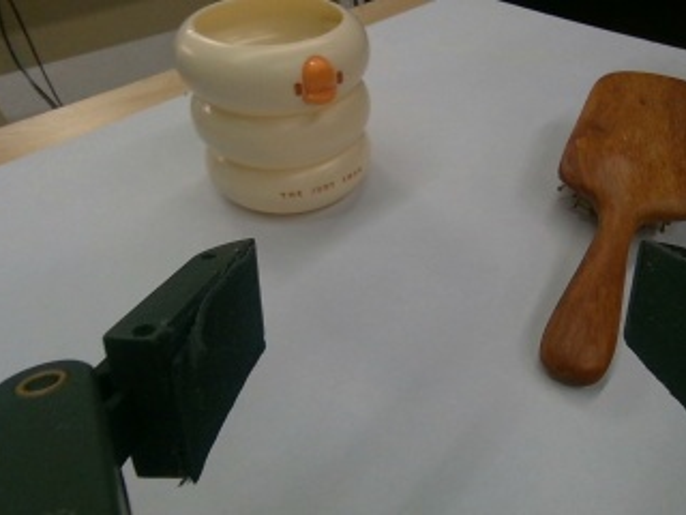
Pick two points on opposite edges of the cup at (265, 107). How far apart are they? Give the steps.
True size ≈ 9.8 cm
Edge pixels: (191, 107), (369, 107)
Apparent size = 369 - 191 = 178 px
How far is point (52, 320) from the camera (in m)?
0.23
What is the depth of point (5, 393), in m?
0.06
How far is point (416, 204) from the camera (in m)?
0.29
